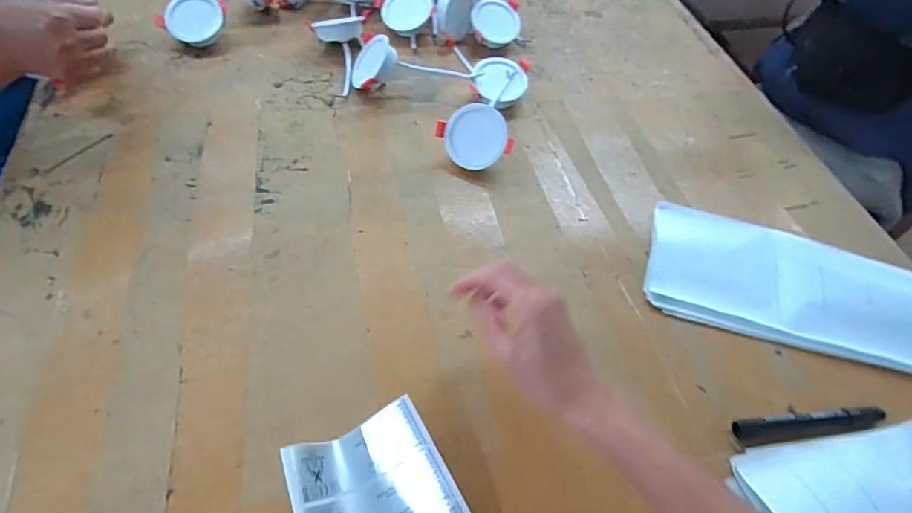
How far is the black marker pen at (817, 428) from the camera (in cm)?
42.8
